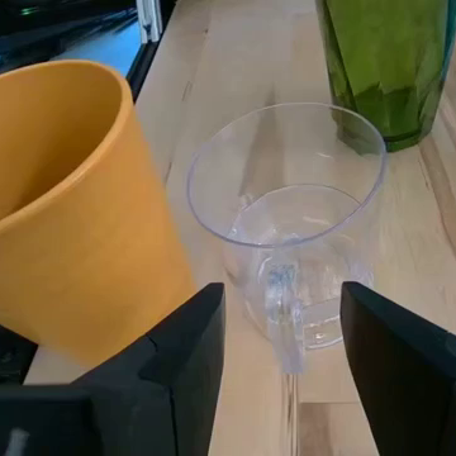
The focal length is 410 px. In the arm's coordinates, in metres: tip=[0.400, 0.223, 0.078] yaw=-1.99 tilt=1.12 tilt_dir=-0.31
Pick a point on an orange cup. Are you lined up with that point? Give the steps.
Orange cup: at (27, 217)
Spot straight below the gripper: (321, 413)
Error right in the picture ≈ -0.055 m
Error up in the picture ≈ 0.006 m
Picture right, in the arm's axes = (cos(yaw), sin(yaw)) = (cos(-1.99), sin(-1.99)) = (-0.407, -0.913)
Picture up, in the arm's axes = (-sin(yaw), cos(yaw)) = (0.913, -0.407)
Move = error right × picture right + error up × picture up = -0.055 × (-0.407, -0.913) + 0.006 × (0.913, -0.407) = (0.028, 0.048) m
New position = tip + move = (0.400, 0.223) + (0.028, 0.048) = (0.428, 0.271) m
Distance to move = √(0.028² + 0.048²) = 0.056 m
Lined up (within 0.02 m)? 0.056 ≥ 0.02, so no
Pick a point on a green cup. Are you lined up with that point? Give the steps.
Green cup: at (386, 63)
Spot straight below the gripper: (321, 413)
Error right in the picture ≈ 0.060 m
Error up in the picture ≈ 0.151 m
Picture right, in the arm's axes = (cos(yaw), sin(yaw)) = (cos(-1.99), sin(-1.99)) = (-0.407, -0.913)
Picture up, in the arm's axes = (-sin(yaw), cos(yaw)) = (0.913, -0.407)
Move = error right × picture right + error up × picture up = 0.060 × (-0.407, -0.913) + 0.151 × (0.913, -0.407) = (0.113, -0.116) m
New position = tip + move = (0.400, 0.223) + (0.113, -0.116) = (0.513, 0.107) m
Distance to move = √(0.113² + (-0.116)²) = 0.162 m
Lined up (within 0.02 m)? 0.162 ≥ 0.02, so no
